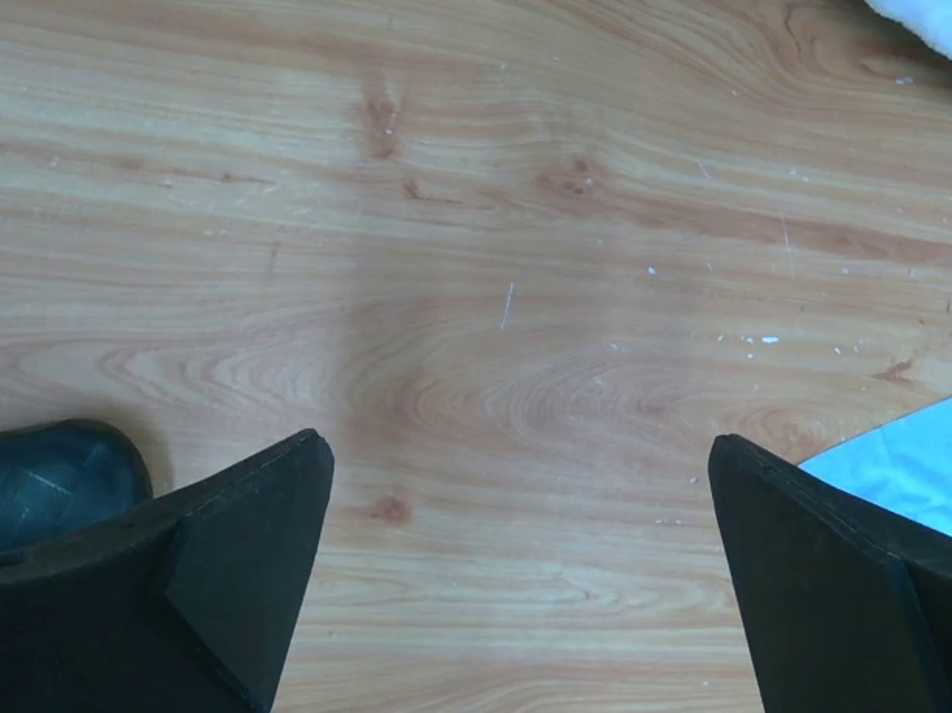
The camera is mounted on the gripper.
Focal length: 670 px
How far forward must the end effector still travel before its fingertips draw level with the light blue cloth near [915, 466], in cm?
10.3 centimetres
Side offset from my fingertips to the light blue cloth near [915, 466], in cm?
right 20.6 centimetres
